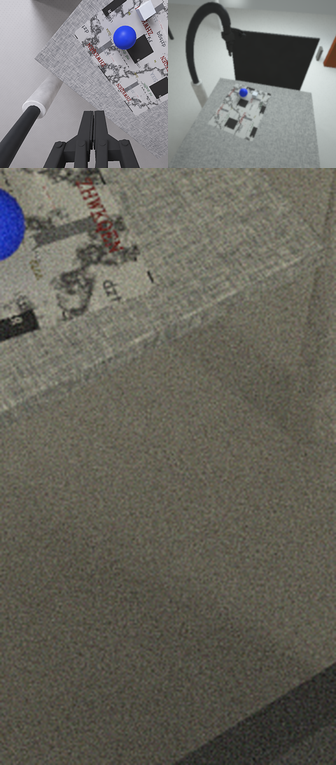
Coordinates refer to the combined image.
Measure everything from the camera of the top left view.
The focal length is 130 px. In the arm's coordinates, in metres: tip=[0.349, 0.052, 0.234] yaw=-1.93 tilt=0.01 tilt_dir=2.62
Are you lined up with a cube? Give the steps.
Cube: at (146, 10)
Where the gripper would land: (97, 47)
Gap right in the image ~ 0.134 m
Gap up in the image ~ 0.102 m
Image right, in the arm's axes = (cos(yaw), sin(yaw)) = (cos(-1.93), sin(-1.93)) = (-0.352, -0.936)
Image up, in the arm's axes = (-sin(yaw), cos(yaw)) = (0.936, -0.352)
Move = gap right * image right + gap up * image up = 0.134 * (-0.352, -0.936) + 0.102 * (0.936, -0.352) = (0.048, -0.161) m
Goal = tip + move = (0.349, 0.052) + (0.048, -0.161) = (0.397, -0.109) m
Distance to move = sqrt(0.048**2 + (-0.161)**2) = 0.168 m
Lined up (within 0.02 m)? 0.168 >= 0.02, so no
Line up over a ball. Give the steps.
Ball: at (124, 37)
Where the gripper would land: (97, 47)
Gap right in the image ~ 0.075 m
Gap up in the image ~ 0.038 m
Image right, in the arm's axes = (cos(yaw), sin(yaw)) = (cos(-1.93), sin(-1.93)) = (-0.352, -0.936)
Image up, in the arm's axes = (-sin(yaw), cos(yaw)) = (0.936, -0.352)
Move = gap right * image right + gap up * image up = 0.075 * (-0.352, -0.936) + 0.038 * (0.936, -0.352) = (0.009, -0.084) m
Goal = tip + move = (0.349, 0.052) + (0.009, -0.084) = (0.358, -0.032) m
Distance to move = sqrt(0.009**2 + (-0.084)**2) = 0.084 m
Already lined up (within 0.02 m)? 0.084 >= 0.02, so no
